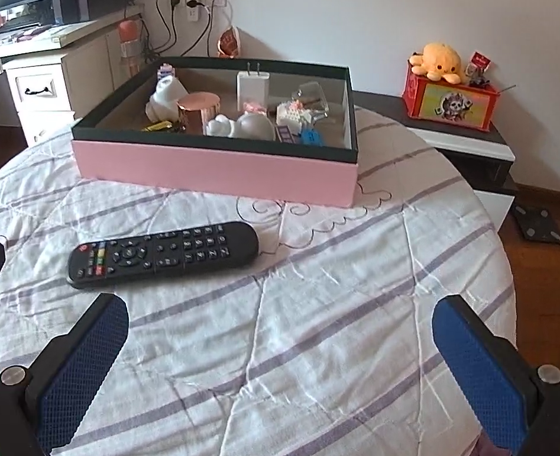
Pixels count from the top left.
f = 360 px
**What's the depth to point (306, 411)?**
Measured from the camera, point (306, 411) is 18.9 cm away.

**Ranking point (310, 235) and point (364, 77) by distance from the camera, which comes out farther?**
Between point (310, 235) and point (364, 77), the more distant from the lens is point (364, 77).

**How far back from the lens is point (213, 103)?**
Measured from the camera, point (213, 103) is 36.2 cm away.

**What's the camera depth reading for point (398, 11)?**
Seen from the camera, point (398, 11) lies at a depth of 114.0 cm.

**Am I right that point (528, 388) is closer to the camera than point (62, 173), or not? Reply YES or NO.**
YES

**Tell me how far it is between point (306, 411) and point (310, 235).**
The real-world distance between point (306, 411) and point (310, 235) is approximately 14.8 cm.

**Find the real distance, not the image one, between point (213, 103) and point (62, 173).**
Going straight from point (213, 103) to point (62, 173) covers 18.7 cm.

